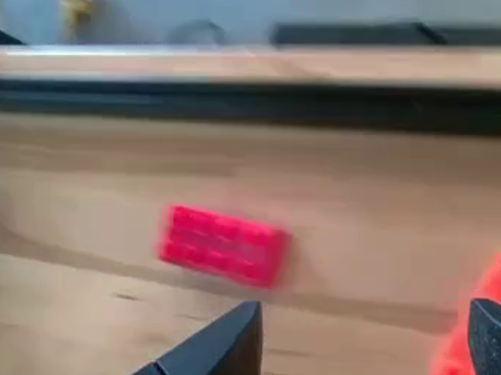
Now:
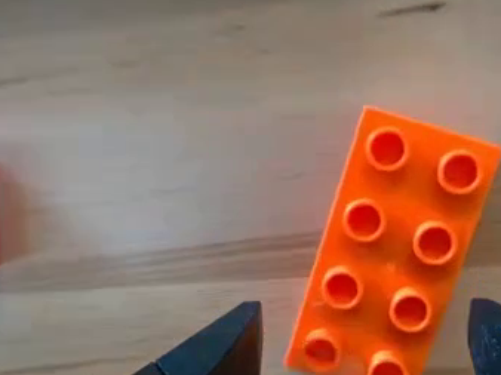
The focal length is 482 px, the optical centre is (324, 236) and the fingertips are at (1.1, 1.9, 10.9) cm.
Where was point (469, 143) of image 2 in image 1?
out of view
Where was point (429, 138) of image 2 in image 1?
out of view
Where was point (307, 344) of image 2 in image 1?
[448, 366]
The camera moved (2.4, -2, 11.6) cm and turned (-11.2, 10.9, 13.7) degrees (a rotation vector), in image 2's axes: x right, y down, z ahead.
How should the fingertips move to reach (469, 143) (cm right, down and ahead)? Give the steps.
Same point in image 1: out of view, so can't triangulate
Depth ≈ 10.5 cm
Right of the camera = (x − centre x) × depth / focal length = (469 − 324) × 10.5 / 482 = 3.2 cm
Down from the camera = (y − centre y) × depth / focal length = (143 − 236) × 10.5 / 482 = -2.0 cm
Offset = (right, down, depth) − fingertips = (3.2, -2.0, 10.5) − (1.1, 1.9, 10.9) = (2.1, -3.9, -0.4) cm
Between the fingers? no
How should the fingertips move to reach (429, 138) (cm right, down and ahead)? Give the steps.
Same point in image 1: out of view, so can't triangulate
Depth ≈ 10.6 cm
Right of the camera = (x − centre x) × depth / focal length = (429 − 324) × 10.6 / 482 = 2.3 cm
Down from the camera = (y − centre y) × depth / focal length = (138 − 236) × 10.6 / 482 = -2.2 cm
Offset = (right, down, depth) − fingertips = (2.3, -2.2, 10.6) − (1.1, 1.9, 10.9) = (1.2, -4.1, -0.3) cm
Between the fingers? no
